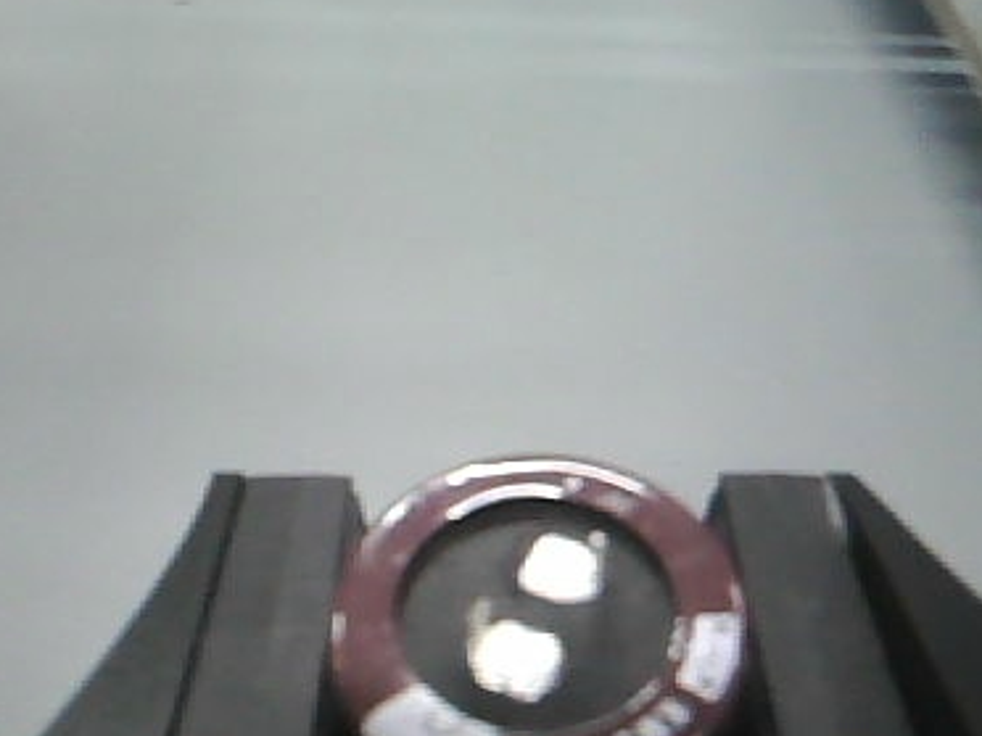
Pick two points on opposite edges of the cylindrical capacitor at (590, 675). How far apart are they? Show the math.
Physical size ~ 3.2 cm
Opposite edges: (336, 675), (737, 675)
Apparent size = 737 - 336 = 401 px
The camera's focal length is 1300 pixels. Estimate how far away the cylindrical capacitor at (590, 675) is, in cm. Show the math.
Distance = focal length * physical size / apparent size = 1300 * 3.2 / 401 = 10.4 cm
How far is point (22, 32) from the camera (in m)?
2.164
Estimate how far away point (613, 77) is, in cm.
216.5
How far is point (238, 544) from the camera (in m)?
0.116
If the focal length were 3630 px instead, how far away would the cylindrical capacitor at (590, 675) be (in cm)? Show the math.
Distance = focal length * physical size / apparent size = 3630 * 3.2 / 401 = 29.0 cm
